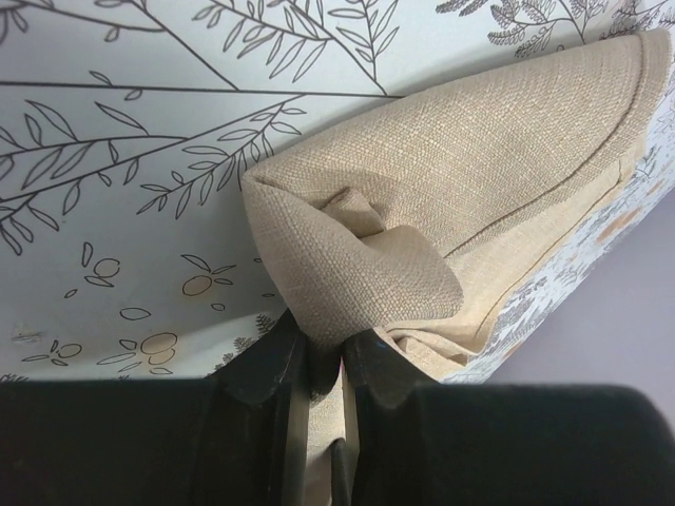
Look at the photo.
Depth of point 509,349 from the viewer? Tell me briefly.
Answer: About 56.0 centimeters from the camera.
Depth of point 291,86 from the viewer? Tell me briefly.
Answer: About 9.1 centimeters from the camera.
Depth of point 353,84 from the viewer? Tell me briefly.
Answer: About 10.1 centimeters from the camera.
